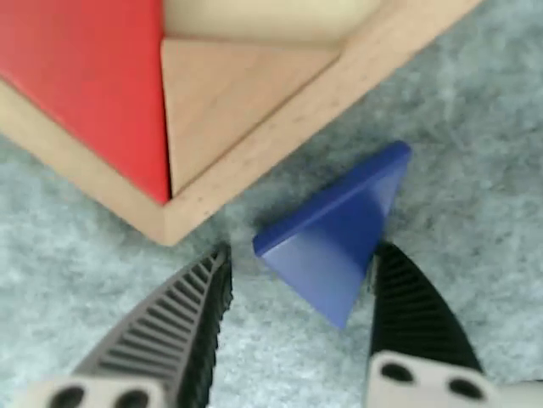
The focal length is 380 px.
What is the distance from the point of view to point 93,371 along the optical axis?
0.076 m

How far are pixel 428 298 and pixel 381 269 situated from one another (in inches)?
0.57

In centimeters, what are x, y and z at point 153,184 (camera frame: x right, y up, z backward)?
(-2.4, 0.4, -8.6)

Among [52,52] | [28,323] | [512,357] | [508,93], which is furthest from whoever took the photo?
[512,357]

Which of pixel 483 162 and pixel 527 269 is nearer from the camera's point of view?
pixel 483 162

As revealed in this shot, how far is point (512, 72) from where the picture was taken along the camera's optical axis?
0.093 meters

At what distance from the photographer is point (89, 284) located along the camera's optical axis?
0.115 metres

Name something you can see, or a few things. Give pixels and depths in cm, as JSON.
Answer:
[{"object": "red triangle", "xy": [85, 85], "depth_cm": 7.3}, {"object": "square wooden tray", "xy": [281, 127], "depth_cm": 8.4}, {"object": "blue triangle", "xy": [335, 246], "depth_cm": 10.7}]

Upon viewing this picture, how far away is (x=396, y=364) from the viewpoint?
7.4cm

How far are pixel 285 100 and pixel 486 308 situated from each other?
117 mm

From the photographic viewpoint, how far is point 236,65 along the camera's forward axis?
7.6 cm

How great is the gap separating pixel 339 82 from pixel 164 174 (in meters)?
0.043

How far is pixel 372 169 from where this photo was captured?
97 mm

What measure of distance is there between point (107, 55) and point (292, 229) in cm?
6.0

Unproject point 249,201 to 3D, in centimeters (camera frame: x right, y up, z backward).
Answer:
(-0.4, 0.0, -10.5)

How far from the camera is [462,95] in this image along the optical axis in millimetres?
95

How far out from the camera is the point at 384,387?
0.224 feet

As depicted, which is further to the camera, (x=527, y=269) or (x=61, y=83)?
(x=527, y=269)
